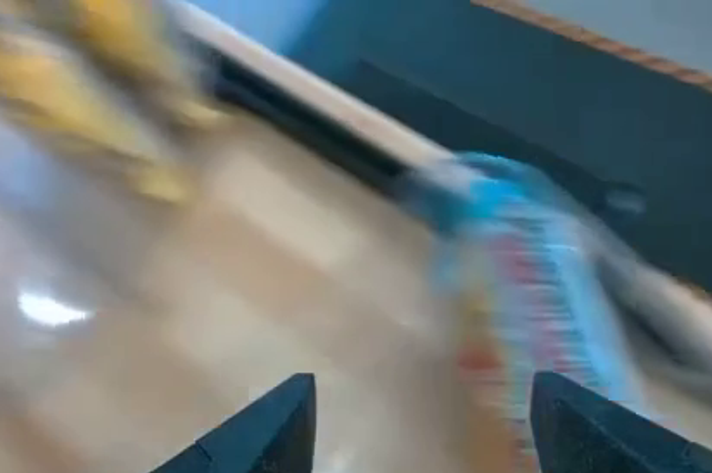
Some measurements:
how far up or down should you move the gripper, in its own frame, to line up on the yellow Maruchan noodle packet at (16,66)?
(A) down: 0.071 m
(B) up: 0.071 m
(B) up: 0.071 m
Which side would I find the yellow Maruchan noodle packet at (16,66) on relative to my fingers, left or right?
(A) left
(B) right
(A) left
